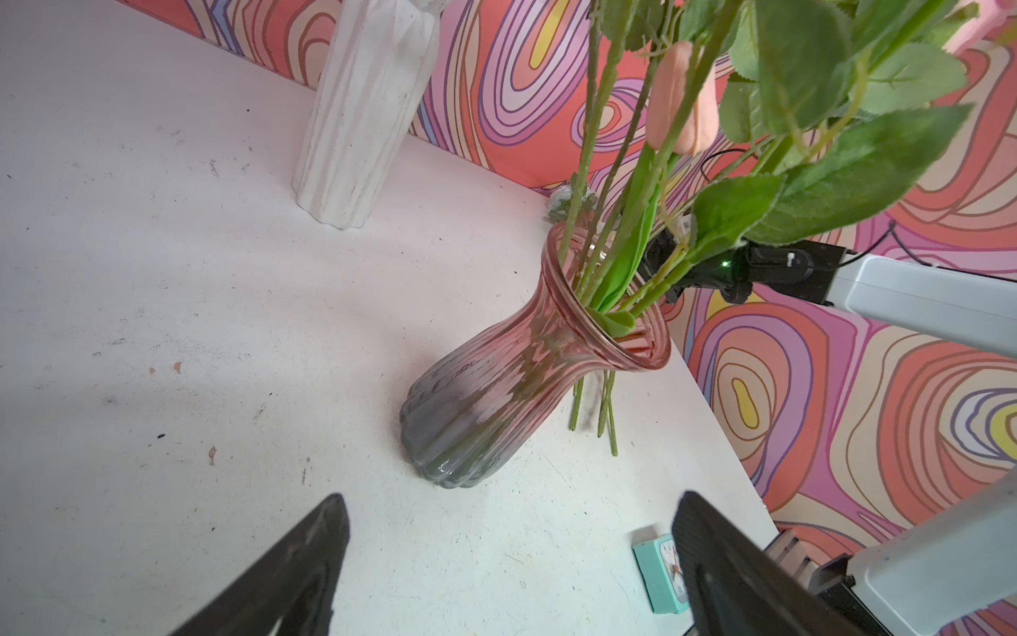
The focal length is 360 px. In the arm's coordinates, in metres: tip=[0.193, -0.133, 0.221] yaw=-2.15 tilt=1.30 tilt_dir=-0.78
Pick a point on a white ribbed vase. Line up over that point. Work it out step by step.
White ribbed vase: at (363, 110)
Where the gripper would land: (299, 614)
Gap right in the picture ≈ -0.099 m (measured parallel to the ground, though from here the point appears right of the landing spot)
Gap up in the picture ≈ 0.301 m
Picture right, in the arm's axes = (cos(yaw), sin(yaw)) = (cos(-2.15), sin(-2.15)) = (-0.547, -0.837)
Picture up, in the arm's axes = (-sin(yaw), cos(yaw)) = (0.837, -0.547)
Move = gap right · picture right + gap up · picture up = -0.099 · (-0.547, -0.837) + 0.301 · (0.837, -0.547) = (0.306, -0.082) m
Target = tip + move = (0.193, -0.133) + (0.306, -0.082) = (0.499, -0.215) m
Length of the move = √(0.306² + (-0.082)²) = 0.317 m
Already lined up (within 0.02 m)? 0.317 ≥ 0.02, so no
